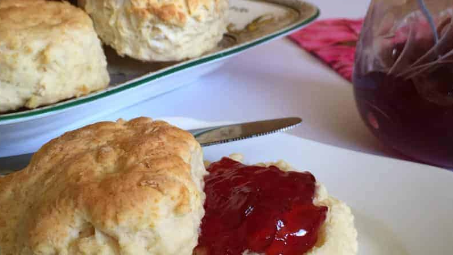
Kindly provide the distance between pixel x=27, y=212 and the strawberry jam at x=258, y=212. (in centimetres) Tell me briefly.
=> Somewhere around 8.1 cm.
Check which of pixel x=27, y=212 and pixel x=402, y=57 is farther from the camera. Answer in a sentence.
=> Pixel x=402, y=57 is more distant.
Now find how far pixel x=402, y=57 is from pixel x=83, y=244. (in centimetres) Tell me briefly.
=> About 17.1 cm apart.
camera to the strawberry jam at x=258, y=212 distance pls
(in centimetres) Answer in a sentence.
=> The depth is 37.4 cm.
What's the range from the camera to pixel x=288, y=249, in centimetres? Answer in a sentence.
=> Pixel x=288, y=249 sits about 37.1 cm away.
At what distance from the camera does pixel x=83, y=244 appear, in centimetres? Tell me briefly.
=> 34.7 cm, roughly.
